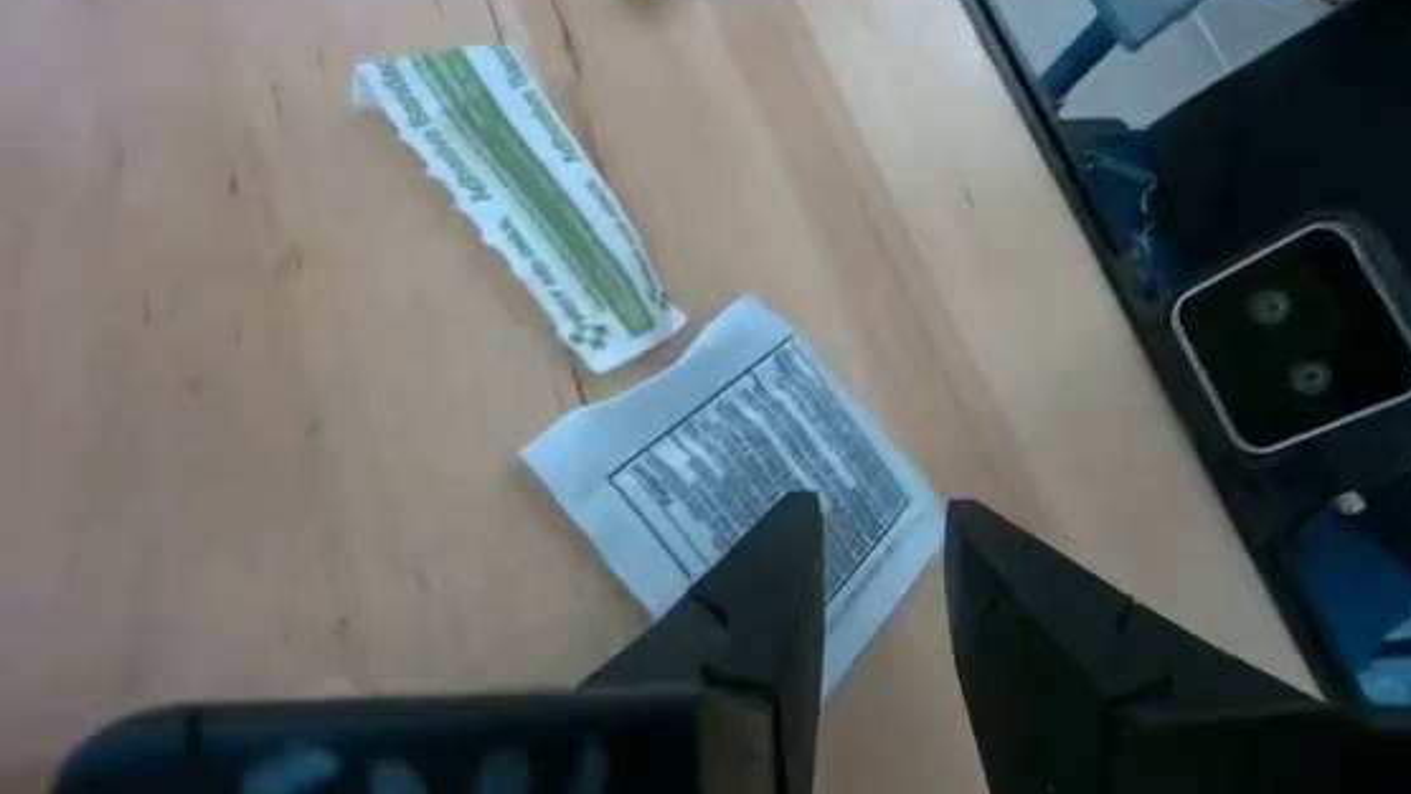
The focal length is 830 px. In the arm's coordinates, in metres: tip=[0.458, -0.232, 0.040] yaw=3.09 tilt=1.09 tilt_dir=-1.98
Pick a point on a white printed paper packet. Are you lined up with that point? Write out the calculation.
White printed paper packet: at (460, 97)
Going straight down, the gripper lands at: (812, 581)
Gap right in the picture ≈ -0.067 m
Gap up in the picture ≈ 0.059 m
Picture right, in the arm's axes = (cos(yaw), sin(yaw)) = (cos(3.09), sin(3.09)) = (-0.999, 0.052)
Picture up, in the arm's axes = (-sin(yaw), cos(yaw)) = (-0.052, -0.999)
Move = gap right × picture right + gap up × picture up = -0.067 × (-0.999, 0.052) + 0.059 × (-0.052, -0.999) = (0.064, -0.062) m
Goal = tip + move = (0.458, -0.232) + (0.064, -0.062) = (0.522, -0.294) m
Distance to move = √(0.064² + (-0.062)²) = 0.089 m
Lined up (within 0.02 m)? 0.089 ≥ 0.02, so no
